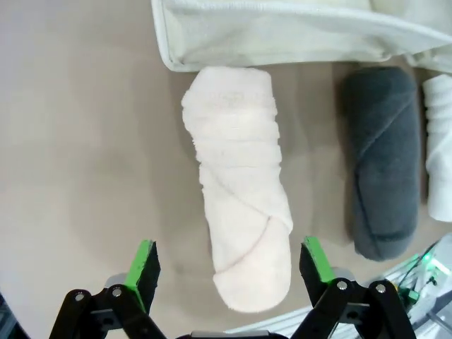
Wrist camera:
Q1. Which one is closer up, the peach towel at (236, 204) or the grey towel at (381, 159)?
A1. the peach towel

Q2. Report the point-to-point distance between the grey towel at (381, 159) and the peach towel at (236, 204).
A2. 6.1 inches

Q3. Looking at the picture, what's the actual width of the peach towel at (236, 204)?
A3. 2.4 inches

